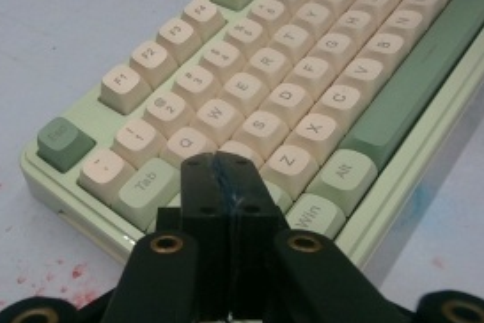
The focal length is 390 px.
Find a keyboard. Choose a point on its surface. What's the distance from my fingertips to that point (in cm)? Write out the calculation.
Where the fingertips would meet: pixel (210, 194), depth: about 10.8 cm
Keyboard: pixel (321, 86), depth: about 16.2 cm
Forward = object depth - fingertip depth = 16.2 - 10.8 = 5.4 cm
Right of the fingertips: about 5.0 cm
Down from the fingertips: about -4.8 cm
Distance = sqrt(forward^2 + right^2 + down^2) = sqrt(5.4^2 + 5.0^2 + (-4.8)^2) = 8.8 cm
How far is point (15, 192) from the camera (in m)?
0.198
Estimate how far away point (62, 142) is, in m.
0.157
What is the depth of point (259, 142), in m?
0.149
